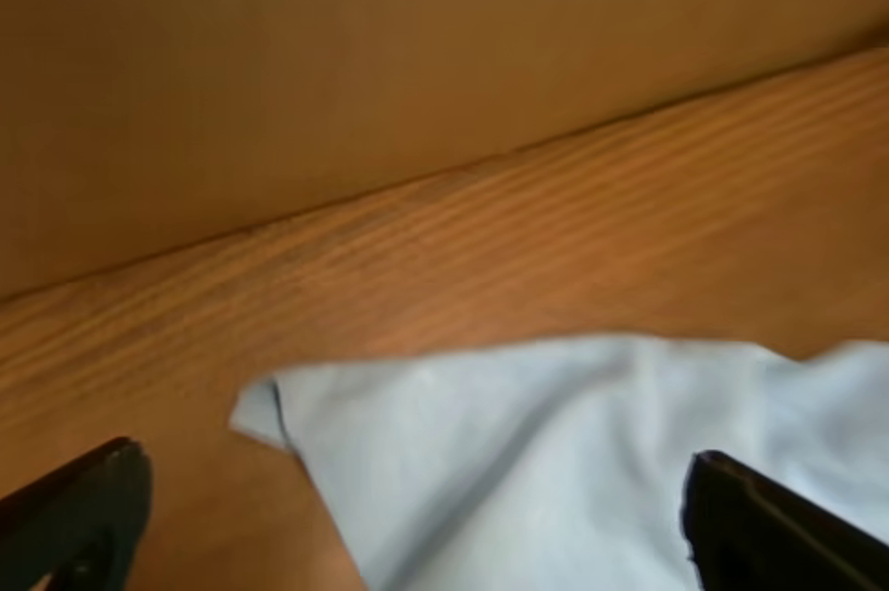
Query: Question for the scene: gripper goes 0.2 m ahead in its facing direction — is the light-blue garment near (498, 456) still beyond it? Answer yes or no.
Result: no
Query: What's the left-right separation from the fingertips to the light-blue garment (meters)?
Result: 0.033 m right
